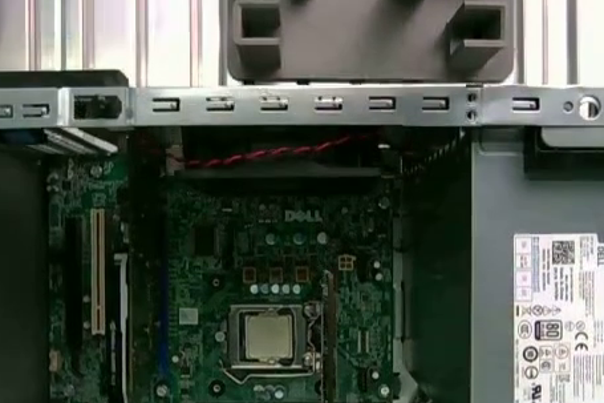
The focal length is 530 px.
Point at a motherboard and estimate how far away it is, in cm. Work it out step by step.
Pixel: (203, 301)
Edge pixels: (49, 329), (392, 329)
Size in the image = 392 - 49 = 343 px
Physical size ≈ 24.1 cm
Distance from the camera = focal length × physical size / size in the image = 530 × 24.1 / 343 = 37.2 cm
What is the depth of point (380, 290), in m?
0.371
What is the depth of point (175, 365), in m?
0.370
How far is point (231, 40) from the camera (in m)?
0.381
